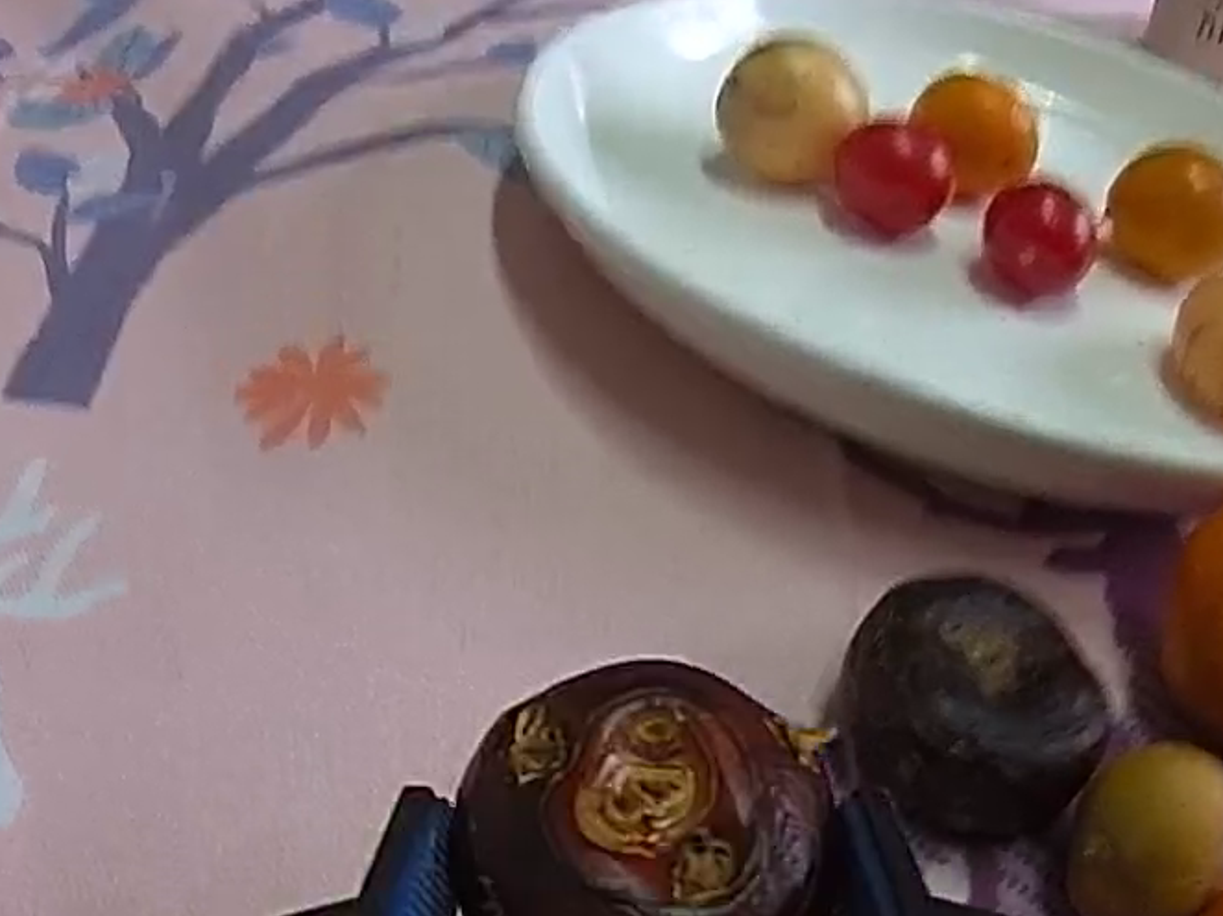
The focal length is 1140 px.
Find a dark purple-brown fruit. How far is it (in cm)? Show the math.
Position in the image: (640, 854)
Opposite edges: (455, 839), (826, 852)
Apparent size = sqrt((826 - 455)**2 + (852 - 839)**2) = 371 px
Actual size ~ 3.7 cm
Distance from the camera = focal length * actual size / apparent size = 1140 * 3.7 / 371 = 11.4 cm
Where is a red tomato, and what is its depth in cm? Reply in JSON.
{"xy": [887, 170], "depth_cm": 26.2}
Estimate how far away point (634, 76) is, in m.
0.305
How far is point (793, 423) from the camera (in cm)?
22.9
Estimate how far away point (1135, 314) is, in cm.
26.5
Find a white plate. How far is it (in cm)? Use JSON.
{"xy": [660, 178], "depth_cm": 28.4}
